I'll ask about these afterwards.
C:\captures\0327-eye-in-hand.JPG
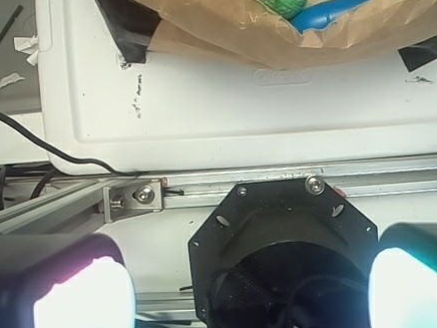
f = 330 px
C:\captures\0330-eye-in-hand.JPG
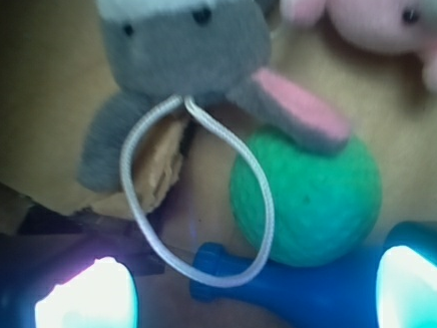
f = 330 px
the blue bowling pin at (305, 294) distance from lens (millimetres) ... 88
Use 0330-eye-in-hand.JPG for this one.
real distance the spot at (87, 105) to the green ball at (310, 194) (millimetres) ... 83
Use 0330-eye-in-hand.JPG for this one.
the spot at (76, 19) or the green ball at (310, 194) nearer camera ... green ball at (310, 194)
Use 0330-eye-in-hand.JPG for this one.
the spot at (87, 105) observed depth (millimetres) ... 115
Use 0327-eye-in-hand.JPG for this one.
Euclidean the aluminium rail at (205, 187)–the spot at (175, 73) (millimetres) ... 107
